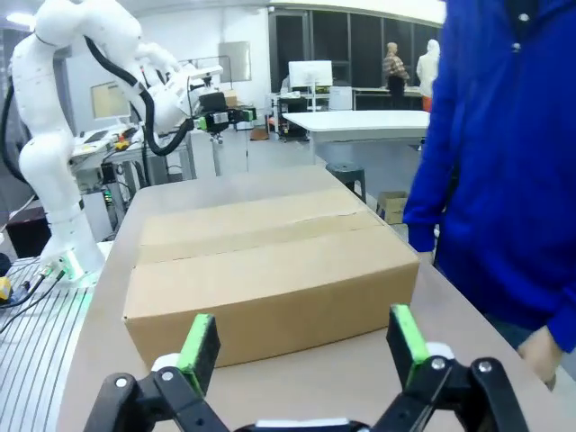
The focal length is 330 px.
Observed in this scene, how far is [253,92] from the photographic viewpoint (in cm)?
521.8

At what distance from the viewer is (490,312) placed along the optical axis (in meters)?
0.500

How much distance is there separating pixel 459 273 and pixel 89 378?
2.066 ft

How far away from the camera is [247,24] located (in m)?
4.675

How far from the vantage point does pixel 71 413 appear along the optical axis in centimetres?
27.9

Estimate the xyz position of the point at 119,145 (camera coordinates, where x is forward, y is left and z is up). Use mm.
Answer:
(1956, 1158, 544)

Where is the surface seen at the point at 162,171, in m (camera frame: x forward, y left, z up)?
(2.566, 1.068, 0.452)

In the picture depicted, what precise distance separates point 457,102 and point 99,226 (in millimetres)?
2456

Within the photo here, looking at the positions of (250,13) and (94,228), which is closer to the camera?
(94,228)

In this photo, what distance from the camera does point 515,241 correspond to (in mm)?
407

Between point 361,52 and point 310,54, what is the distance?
115.4cm

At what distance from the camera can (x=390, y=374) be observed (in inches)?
13.52

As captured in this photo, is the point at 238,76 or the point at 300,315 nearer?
the point at 300,315

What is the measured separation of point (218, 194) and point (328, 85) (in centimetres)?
435.0

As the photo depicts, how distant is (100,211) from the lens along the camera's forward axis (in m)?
2.158

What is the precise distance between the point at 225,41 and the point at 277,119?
5.764 feet

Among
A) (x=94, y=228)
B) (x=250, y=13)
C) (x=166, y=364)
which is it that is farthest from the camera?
(x=250, y=13)

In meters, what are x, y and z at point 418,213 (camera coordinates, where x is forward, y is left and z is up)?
(0.596, -0.250, 0.022)

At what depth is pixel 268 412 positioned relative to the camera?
0.308 meters

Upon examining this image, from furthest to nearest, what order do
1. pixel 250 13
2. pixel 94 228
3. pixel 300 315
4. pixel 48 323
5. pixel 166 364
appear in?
1. pixel 250 13
2. pixel 94 228
3. pixel 48 323
4. pixel 300 315
5. pixel 166 364

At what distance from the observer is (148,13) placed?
408.0 cm

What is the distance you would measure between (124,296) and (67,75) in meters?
5.639

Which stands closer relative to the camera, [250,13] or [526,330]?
[526,330]
